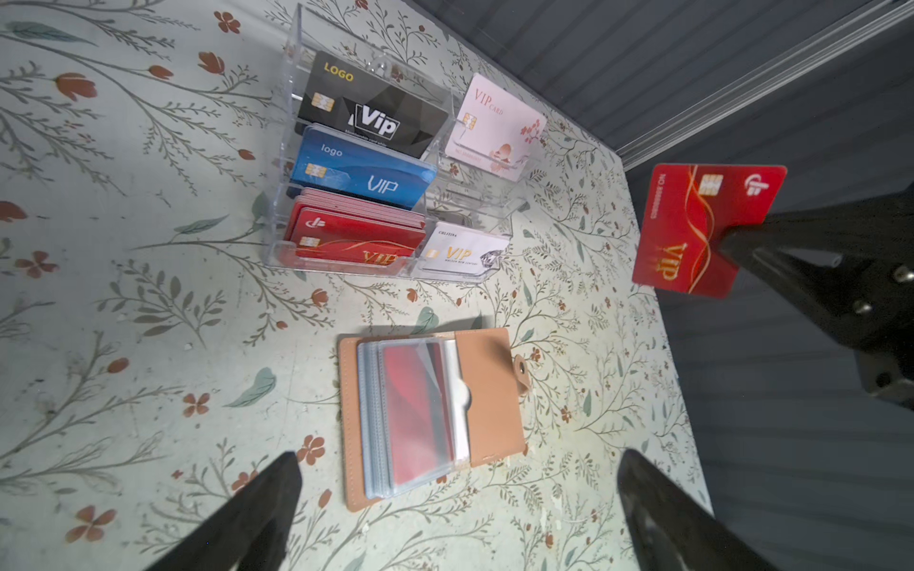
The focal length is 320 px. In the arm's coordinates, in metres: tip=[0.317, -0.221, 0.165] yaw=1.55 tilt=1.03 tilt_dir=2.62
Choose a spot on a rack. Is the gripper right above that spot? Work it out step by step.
Rack: at (346, 264)
Spot straight below the gripper: (303, 448)
Gap right in the image ~ 0.008 m
Gap up in the image ~ 0.115 m
Image right, in the arm's axes = (cos(yaw), sin(yaw)) = (cos(1.55), sin(1.55)) = (0.021, 1.000)
Image up, in the arm's axes = (-sin(yaw), cos(yaw)) = (-1.000, 0.021)
Move = gap right * image right + gap up * image up = 0.008 * (0.021, 1.000) + 0.115 * (-1.000, 0.021) = (-0.115, 0.010) m
Goal = tip + move = (0.317, -0.221) + (-0.115, 0.010) = (0.202, -0.211) m
Distance to move = sqrt((-0.115)**2 + 0.010**2) = 0.115 m
Lined up (within 0.02 m)? 0.115 >= 0.02, so no
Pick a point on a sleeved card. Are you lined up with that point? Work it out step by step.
Sleeved card: at (415, 410)
Spot straight below the gripper: (303, 448)
Gap right in the image ~ 0.071 m
Gap up in the image ~ 0.020 m
Image right, in the arm's axes = (cos(yaw), sin(yaw)) = (cos(1.55), sin(1.55)) = (0.021, 1.000)
Image up, in the arm's axes = (-sin(yaw), cos(yaw)) = (-1.000, 0.021)
Move = gap right * image right + gap up * image up = 0.071 * (0.021, 1.000) + 0.020 * (-1.000, 0.021) = (-0.019, 0.071) m
Goal = tip + move = (0.317, -0.221) + (-0.019, 0.071) = (0.298, -0.150) m
Distance to move = sqrt((-0.019)**2 + 0.071**2) = 0.073 m
Lined up (within 0.02 m)? 0.073 >= 0.02, so no
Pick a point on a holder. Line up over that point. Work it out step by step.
Holder: at (489, 386)
Spot straight below the gripper: (303, 448)
Gap right in the image ~ 0.143 m
Gap up in the image ~ 0.041 m
Image right, in the arm's axes = (cos(yaw), sin(yaw)) = (cos(1.55), sin(1.55)) = (0.021, 1.000)
Image up, in the arm's axes = (-sin(yaw), cos(yaw)) = (-1.000, 0.021)
Move = gap right * image right + gap up * image up = 0.143 * (0.021, 1.000) + 0.041 * (-1.000, 0.021) = (-0.038, 0.144) m
Goal = tip + move = (0.317, -0.221) + (-0.038, 0.144) = (0.279, -0.077) m
Distance to move = sqrt((-0.038)**2 + 0.144**2) = 0.149 m
Lined up before moving (within 0.02 m)? 0.149 >= 0.02, so no
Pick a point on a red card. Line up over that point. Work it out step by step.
Red card: at (702, 222)
Spot straight below the gripper: (303, 448)
Gap right in the image ~ 0.137 m
Gap up in the image ~ 0.107 m
Image right, in the arm's axes = (cos(yaw), sin(yaw)) = (cos(1.55), sin(1.55)) = (0.021, 1.000)
Image up, in the arm's axes = (-sin(yaw), cos(yaw)) = (-1.000, 0.021)
Move = gap right * image right + gap up * image up = 0.137 * (0.021, 1.000) + 0.107 * (-1.000, 0.021) = (-0.104, 0.139) m
Goal = tip + move = (0.317, -0.221) + (-0.104, 0.139) = (0.213, -0.082) m
Distance to move = sqrt((-0.104)**2 + 0.139**2) = 0.174 m
Lined up before moving (within 0.02 m)? 0.174 >= 0.02, so no
